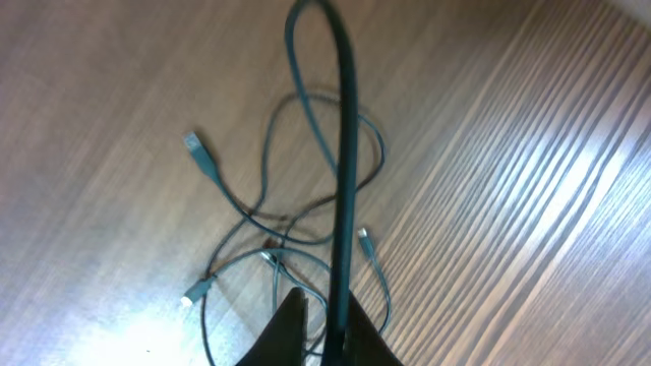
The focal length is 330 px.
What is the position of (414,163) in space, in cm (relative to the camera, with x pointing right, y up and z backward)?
(8.2, 1.7, -29.3)

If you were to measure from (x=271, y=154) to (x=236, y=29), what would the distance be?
0.11m

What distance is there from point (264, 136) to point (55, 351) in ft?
0.94

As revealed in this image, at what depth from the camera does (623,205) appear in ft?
0.96

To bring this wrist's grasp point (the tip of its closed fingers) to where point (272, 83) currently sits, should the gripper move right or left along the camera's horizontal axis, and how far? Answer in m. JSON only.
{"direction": "left", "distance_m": 0.044}

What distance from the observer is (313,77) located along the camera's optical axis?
0.29 metres

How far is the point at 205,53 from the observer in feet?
0.95

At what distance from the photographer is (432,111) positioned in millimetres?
289

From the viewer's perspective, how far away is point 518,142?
29.0 centimetres

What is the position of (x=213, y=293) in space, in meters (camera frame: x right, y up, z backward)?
(-0.101, -0.103, -0.305)

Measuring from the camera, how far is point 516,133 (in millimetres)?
289

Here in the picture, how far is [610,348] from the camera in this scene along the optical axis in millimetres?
304

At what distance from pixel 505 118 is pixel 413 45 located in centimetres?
10.3

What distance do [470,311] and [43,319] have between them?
402 millimetres

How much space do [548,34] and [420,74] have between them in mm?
116

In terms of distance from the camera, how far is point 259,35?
0.29m

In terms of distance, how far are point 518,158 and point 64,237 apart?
42.1cm

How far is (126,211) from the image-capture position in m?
0.30

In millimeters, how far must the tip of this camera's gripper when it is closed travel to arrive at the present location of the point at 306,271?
213

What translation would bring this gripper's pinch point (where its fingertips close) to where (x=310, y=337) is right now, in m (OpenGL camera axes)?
(-0.011, -0.110, -0.212)

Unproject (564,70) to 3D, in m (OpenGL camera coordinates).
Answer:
(0.211, 0.097, -0.284)

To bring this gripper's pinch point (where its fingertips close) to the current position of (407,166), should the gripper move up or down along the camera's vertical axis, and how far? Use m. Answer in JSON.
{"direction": "up", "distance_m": 0.049}
